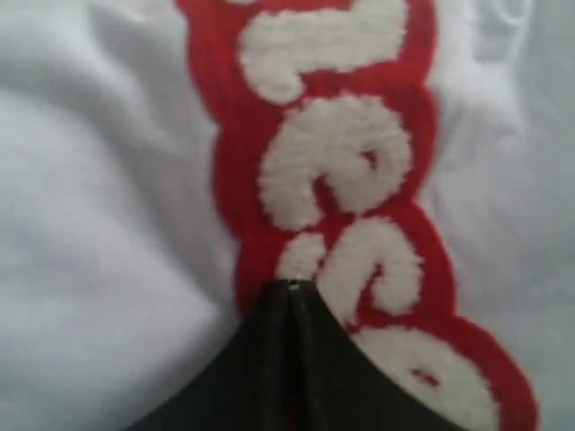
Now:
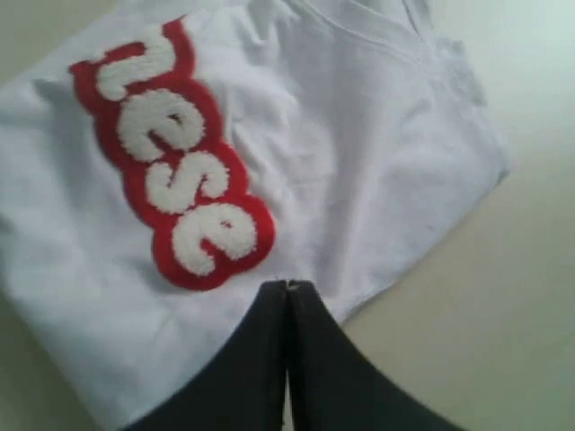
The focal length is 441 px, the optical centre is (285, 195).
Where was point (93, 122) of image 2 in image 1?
[215, 137]
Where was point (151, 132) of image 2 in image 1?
[320, 178]
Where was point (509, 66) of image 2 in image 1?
out of view
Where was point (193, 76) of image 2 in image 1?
[428, 81]
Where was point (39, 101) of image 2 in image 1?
[103, 66]
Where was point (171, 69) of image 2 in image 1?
[394, 57]
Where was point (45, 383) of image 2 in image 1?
out of view
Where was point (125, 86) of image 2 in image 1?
[302, 75]
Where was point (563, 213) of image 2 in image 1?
out of view
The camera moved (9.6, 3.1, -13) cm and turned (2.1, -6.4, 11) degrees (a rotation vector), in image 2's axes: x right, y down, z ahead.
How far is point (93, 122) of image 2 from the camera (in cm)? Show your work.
Match in image 1: (215, 137)
Lens distortion: small
Without the rotation = (215, 137) rotated by (-2.1, 6.4, -11) degrees = (257, 163)
Disparity in x = 257 - 93 = 164 px
Pixels from centre = 257 - 285 = -28 px
Depth = (focal length × move right - pixels from centre × move ahead) / disparity = (441 × 9.6 - (-28) × (-13)) / 164 = (4233.6 - 364) / 164 = 3869.6 / 164 = 23.6 cm
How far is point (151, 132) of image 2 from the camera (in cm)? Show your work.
Match in image 1: (320, 178)
Lens distortion: small
Without the rotation = (320, 178) rotated by (-2.1, 6.4, -11) degrees = (367, 183)
Disparity in x = 367 - 151 = 216 px
Pixels from centre = 367 - 285 = 82 px
Depth = (focal length × move right - pixels from centre × move ahead) / disparity = (441 × 9.6 - 82 × (-13)) / 216 = (4233.6 - (-1066)) / 216 = 5299.6 / 216 = 24.5 cm
